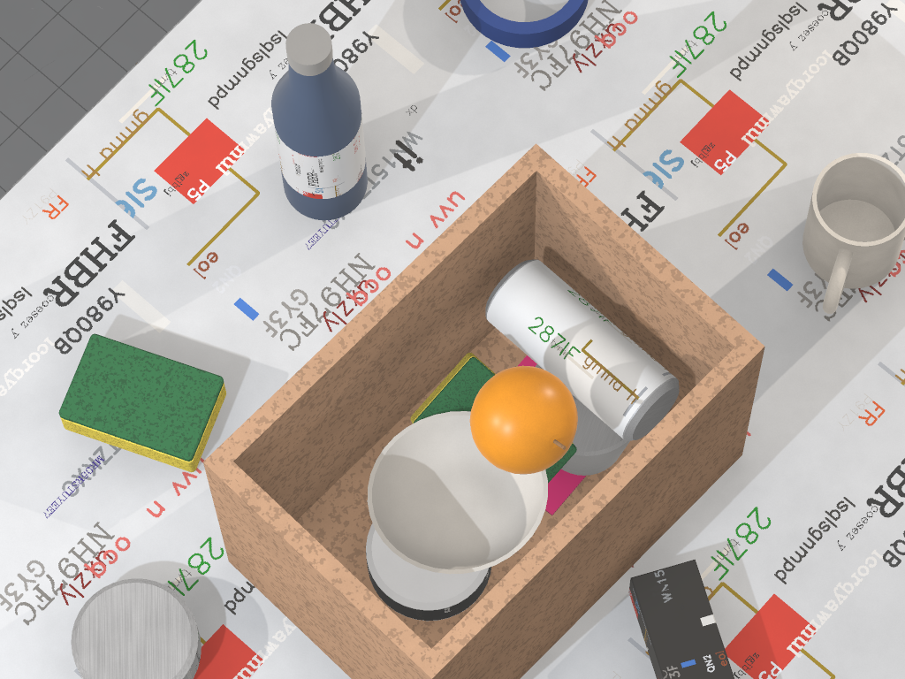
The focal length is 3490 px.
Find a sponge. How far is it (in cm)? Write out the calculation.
Location: (142, 402)
Opposite edges: (72, 378), (213, 427)
Apparent size = sqrt((213 - 72)^2 + (427 - 378)^2) = 149 px
Physical size: about 10.3 cm
Distance from the camera = focal length * physical size / apparent size = 3490 * 10.3 / 149 = 241.3 cm
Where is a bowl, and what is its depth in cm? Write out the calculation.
Location: (451, 499)
Opposite edges: (385, 446), (519, 549)
Apparent size = sqrt((519 - 385)^2 + (549 - 446)^2) = 169 px
Physical size: about 11.4 cm
Distance from the camera = focal length * physical size / apparent size = 3490 * 11.4 / 169 = 235.4 cm
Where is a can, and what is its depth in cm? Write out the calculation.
Location: (581, 349)
Opposite edges: (557, 377), (608, 319)
Apparent size = sqrt((608 - 557)^2 + (377 - 319)^2) = 77 px
Physical size: about 5.1 cm
Distance from the camera = focal length * physical size / apparent size = 3490 * 5.1 / 77 = 231.2 cm
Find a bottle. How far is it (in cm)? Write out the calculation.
Location: (319, 128)
Opposite edges: (274, 126), (361, 117)
Apparent size = sqrt((361 - 274)^2 + (126 - 117)^2) = 87 px
Physical size: about 5.9 cm
Distance from the camera = focal length * physical size / apparent size = 3490 * 5.9 / 87 = 236.7 cm
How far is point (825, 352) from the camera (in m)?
2.43
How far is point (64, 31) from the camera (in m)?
3.39
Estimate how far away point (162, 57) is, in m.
2.52
